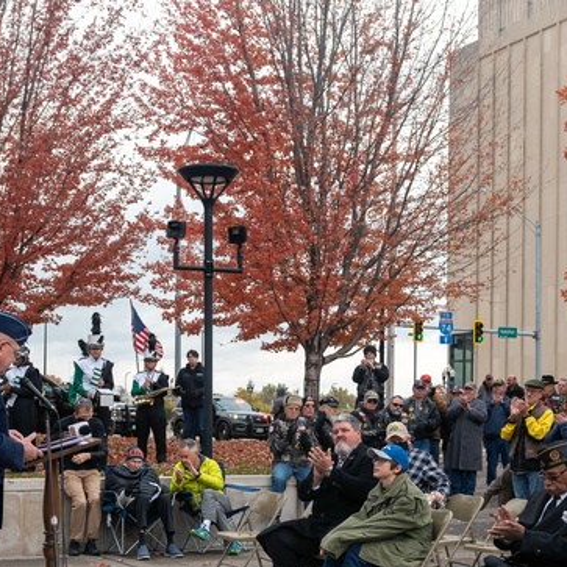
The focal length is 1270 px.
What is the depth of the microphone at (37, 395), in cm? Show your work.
Edges: (21, 378), (58, 415)
Real size parallel to the image plane ≈ 30.1 cm
Apparent size = sqrt((58 - 21)^2 + (415 - 378)^2) = 52 px
Distance = focal length * real size / apparent size = 1270 * 30.1 / 52 = 735.1 cm
